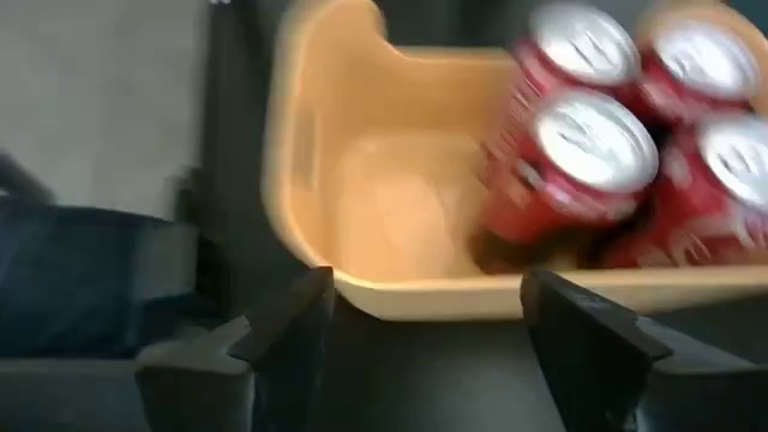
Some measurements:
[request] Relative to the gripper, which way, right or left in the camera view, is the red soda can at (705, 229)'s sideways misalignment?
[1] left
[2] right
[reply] 2
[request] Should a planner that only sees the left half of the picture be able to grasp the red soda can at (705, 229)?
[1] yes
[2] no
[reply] 2
